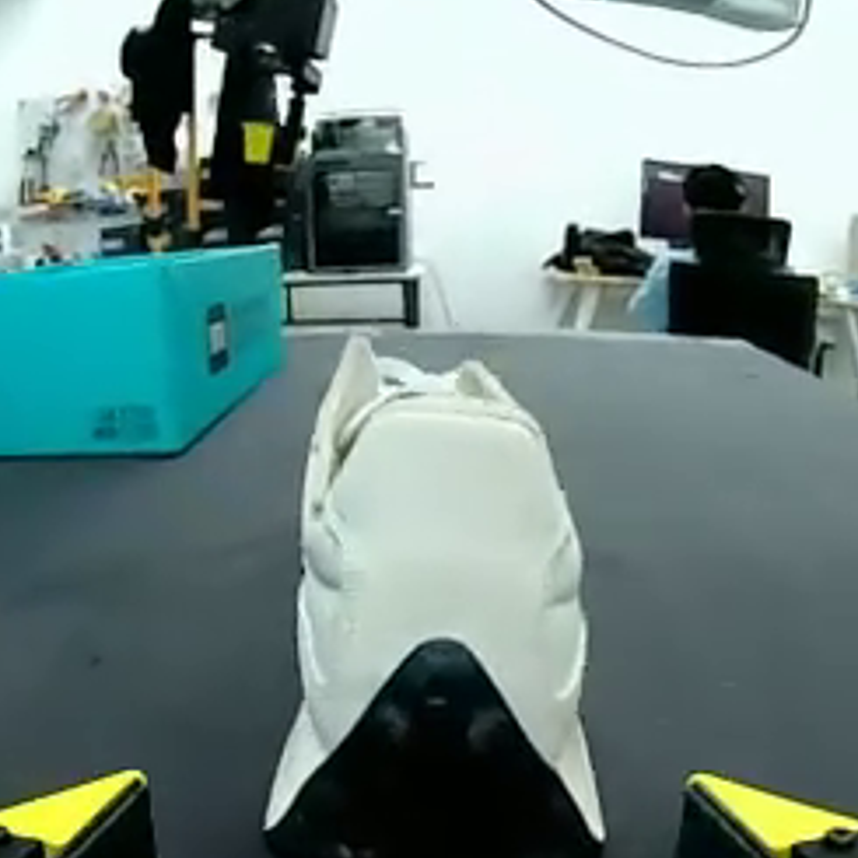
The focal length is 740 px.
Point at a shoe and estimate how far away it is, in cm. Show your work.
Pixel: (439, 754)
Edge pixels: (297, 602), (583, 633)
Size in the image = √((583 − 297)² + (633 − 602)²) = 288 px
True size ≈ 6.3 cm
Distance from the camera = focal length × true size ÷ size in the image = 740 × 6.3 ÷ 288 = 16.2 cm
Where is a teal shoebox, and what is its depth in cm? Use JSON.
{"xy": [120, 351], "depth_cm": 48.4}
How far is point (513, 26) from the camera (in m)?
2.713
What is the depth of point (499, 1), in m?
2.675
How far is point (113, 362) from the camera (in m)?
0.487
